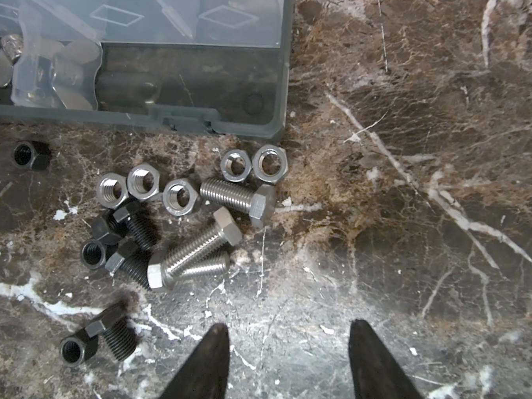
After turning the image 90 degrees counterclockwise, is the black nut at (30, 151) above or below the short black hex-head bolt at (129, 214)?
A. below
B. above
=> A. below
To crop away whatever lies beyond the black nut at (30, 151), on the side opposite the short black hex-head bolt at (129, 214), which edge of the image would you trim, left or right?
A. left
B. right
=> A. left
